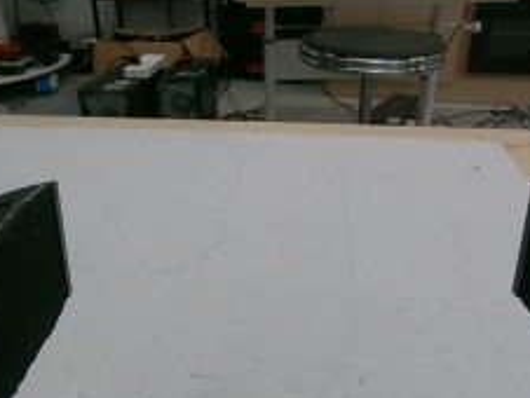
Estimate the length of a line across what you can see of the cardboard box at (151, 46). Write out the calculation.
Actual span ≈ 63.0 cm
Endpoints: (94, 53), (213, 39)
Apparent span = √((213 - 94)² + (53 - 39)²) = 120 px
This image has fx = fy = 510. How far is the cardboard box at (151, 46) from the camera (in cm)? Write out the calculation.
Depth = focal length · actual span / apparent span = 510 · 63.0 / 120 = 267.8 cm
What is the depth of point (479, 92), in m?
2.465
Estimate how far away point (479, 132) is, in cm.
43.7
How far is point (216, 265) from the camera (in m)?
0.266
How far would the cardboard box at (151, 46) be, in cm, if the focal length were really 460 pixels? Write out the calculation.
Depth = focal length · actual span / apparent span = 460 · 63.0 / 120 = 241.5 cm
